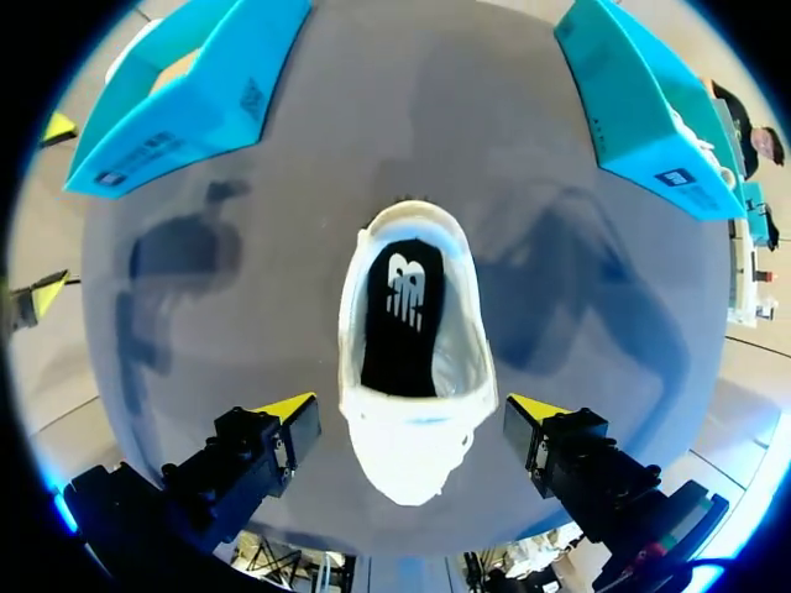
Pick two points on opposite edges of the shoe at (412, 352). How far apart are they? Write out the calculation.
Actual size ≈ 9.1 cm
Edge pixels: (339, 367), (486, 338)
Size in the image = √((486 − 339)² + (367 − 338)²) = 150 px
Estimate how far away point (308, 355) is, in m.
0.245
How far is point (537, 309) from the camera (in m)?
0.253
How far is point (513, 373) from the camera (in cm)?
26.1
